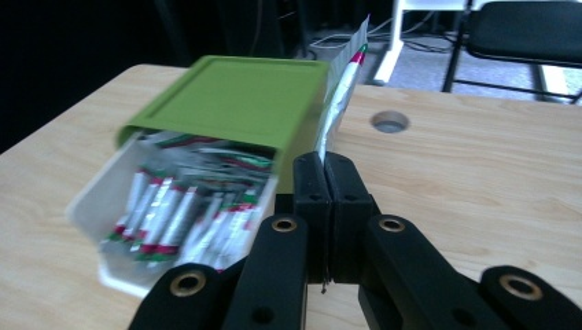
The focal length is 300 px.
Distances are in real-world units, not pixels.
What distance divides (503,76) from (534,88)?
13.5cm

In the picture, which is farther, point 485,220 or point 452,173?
point 452,173

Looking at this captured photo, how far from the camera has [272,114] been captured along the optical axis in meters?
0.23

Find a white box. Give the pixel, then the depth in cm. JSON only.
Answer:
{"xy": [96, 206], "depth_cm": 22.3}

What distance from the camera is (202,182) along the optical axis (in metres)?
0.23

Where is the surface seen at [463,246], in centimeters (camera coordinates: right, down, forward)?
(15.4, 7.3, 26.4)

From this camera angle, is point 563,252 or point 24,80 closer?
point 563,252

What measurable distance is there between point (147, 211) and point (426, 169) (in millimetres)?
285

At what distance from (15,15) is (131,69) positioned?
0.44 metres

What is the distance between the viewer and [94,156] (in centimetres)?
43.1

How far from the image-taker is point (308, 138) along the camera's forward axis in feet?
0.78

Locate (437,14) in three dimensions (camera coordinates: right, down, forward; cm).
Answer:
(82.5, -84.5, 166.7)

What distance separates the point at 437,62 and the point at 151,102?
62.45 inches

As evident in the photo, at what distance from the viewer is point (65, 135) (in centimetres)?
48.2

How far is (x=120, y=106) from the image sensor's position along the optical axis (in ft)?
1.72

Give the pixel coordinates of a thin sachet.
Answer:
(342,96)

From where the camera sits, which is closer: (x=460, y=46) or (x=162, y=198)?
(x=162, y=198)

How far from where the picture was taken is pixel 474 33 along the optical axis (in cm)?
89.0

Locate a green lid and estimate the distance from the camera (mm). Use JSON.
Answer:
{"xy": [235, 96], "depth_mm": 254}

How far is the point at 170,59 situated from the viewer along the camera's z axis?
1.20m
